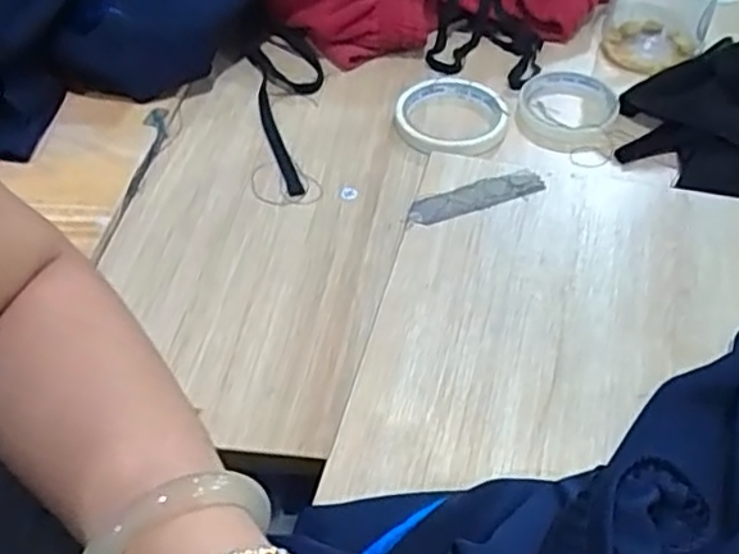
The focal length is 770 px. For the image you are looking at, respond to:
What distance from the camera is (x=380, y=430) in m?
0.421

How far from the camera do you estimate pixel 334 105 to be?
687 mm

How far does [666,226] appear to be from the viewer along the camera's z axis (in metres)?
0.509

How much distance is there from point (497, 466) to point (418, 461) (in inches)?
1.64

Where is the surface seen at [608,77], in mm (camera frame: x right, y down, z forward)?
(223, -184, 688)

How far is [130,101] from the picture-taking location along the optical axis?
26.17 inches

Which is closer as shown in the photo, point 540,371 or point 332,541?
point 332,541

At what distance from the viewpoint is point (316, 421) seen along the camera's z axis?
0.469m

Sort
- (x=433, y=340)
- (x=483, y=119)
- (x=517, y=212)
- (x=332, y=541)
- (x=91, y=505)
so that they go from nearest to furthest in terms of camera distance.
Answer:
(x=91, y=505)
(x=332, y=541)
(x=433, y=340)
(x=517, y=212)
(x=483, y=119)

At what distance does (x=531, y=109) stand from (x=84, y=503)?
1.650ft

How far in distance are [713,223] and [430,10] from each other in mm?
363

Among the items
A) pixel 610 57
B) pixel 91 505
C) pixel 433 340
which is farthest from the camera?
pixel 610 57

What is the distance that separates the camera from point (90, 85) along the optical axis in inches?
26.19

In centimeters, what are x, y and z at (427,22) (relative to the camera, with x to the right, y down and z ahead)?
(5.8, -24.0, 72.0)

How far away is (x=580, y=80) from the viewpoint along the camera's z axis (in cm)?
67.7

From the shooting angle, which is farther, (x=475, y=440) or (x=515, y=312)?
(x=515, y=312)

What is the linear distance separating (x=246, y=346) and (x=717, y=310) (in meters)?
0.299

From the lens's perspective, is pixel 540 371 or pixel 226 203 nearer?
pixel 540 371

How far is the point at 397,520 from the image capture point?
0.370m

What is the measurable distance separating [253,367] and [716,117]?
1.432 feet

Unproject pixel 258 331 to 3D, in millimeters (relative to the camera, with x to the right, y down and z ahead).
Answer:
(-70, 36, 517)

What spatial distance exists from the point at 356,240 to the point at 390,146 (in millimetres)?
115

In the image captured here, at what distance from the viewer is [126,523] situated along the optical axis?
28.3cm
